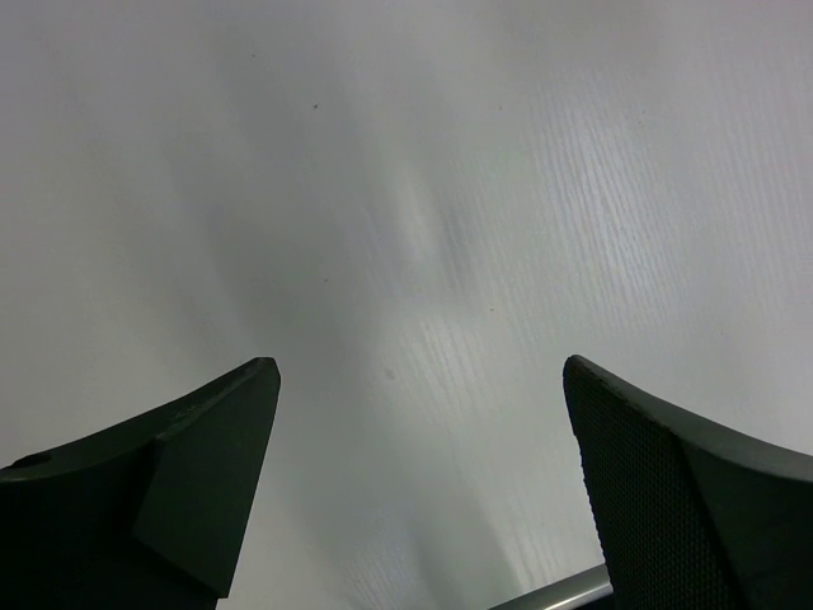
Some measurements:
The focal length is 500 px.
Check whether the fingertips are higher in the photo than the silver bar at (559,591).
yes
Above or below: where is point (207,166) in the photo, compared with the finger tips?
above
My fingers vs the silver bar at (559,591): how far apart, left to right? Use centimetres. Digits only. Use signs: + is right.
+8.9
